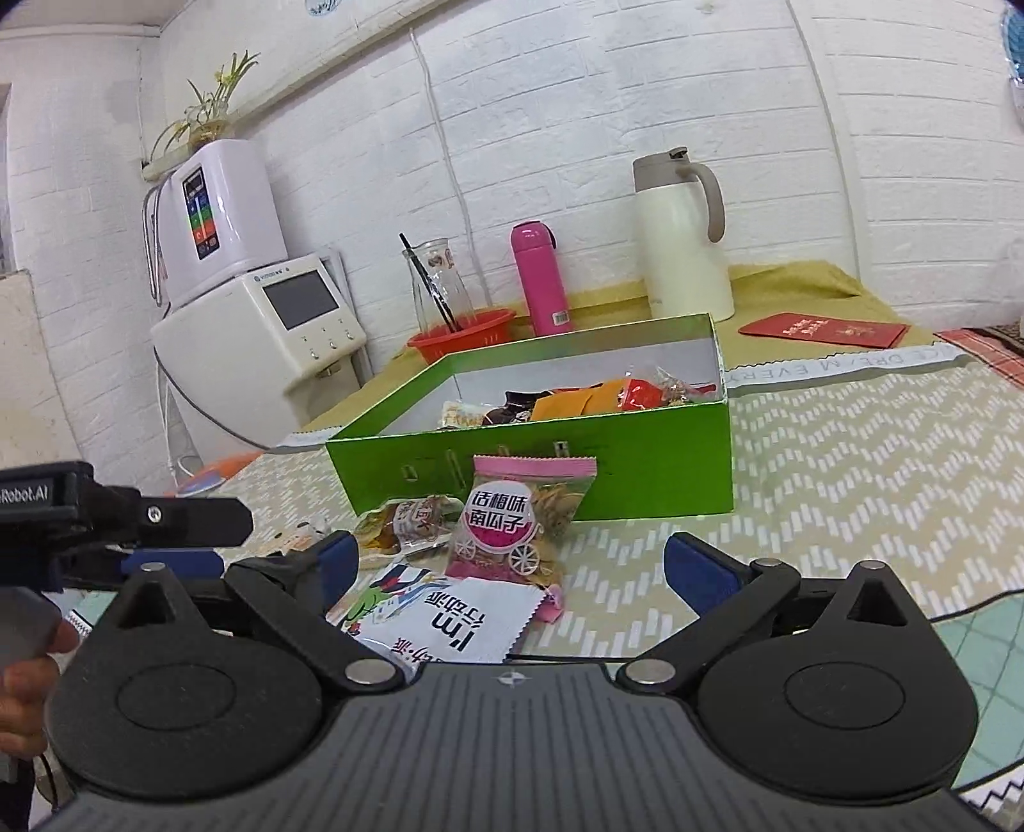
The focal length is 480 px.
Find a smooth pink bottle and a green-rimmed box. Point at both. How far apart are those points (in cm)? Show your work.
Smooth pink bottle: pixel (535, 244), depth ≈ 71.2 cm
Green-rimmed box: pixel (663, 463), depth ≈ 25.0 cm
Difference in the image plane ≈ 29.9 cm
Depth difference = 71.2 - 25.0 = 46.2 cm
Straight-line distance = √(difference in the image plane² + depth difference²) = √(29.9² + 46.2²) = 55.0 cm
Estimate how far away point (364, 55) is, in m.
0.71
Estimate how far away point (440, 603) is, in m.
0.20
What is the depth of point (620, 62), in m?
0.62
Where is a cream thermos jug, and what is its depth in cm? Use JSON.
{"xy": [680, 209], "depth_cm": 59.6}
